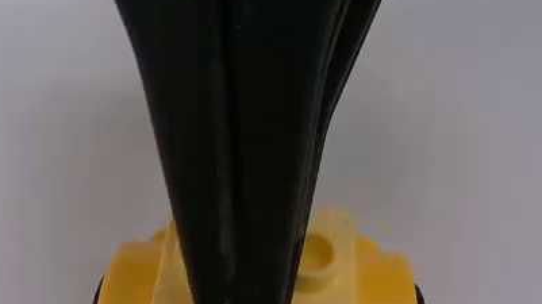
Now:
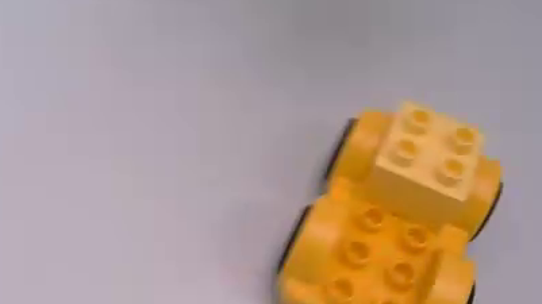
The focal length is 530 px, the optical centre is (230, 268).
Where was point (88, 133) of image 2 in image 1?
out of view
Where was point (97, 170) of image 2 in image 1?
out of view
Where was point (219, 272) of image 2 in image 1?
out of view
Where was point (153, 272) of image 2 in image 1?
out of view
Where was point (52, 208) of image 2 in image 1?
out of view
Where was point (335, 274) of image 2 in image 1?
out of view
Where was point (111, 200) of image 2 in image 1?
out of view
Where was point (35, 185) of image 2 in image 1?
out of view
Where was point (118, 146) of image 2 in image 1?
out of view
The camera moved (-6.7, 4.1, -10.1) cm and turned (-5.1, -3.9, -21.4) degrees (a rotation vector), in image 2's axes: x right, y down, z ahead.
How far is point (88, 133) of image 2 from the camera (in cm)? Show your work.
Match in image 1: out of view, so can't triangulate
Depth ~ 22.2 cm
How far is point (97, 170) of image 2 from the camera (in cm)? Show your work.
Match in image 1: out of view, so can't triangulate
Depth ~ 21.4 cm
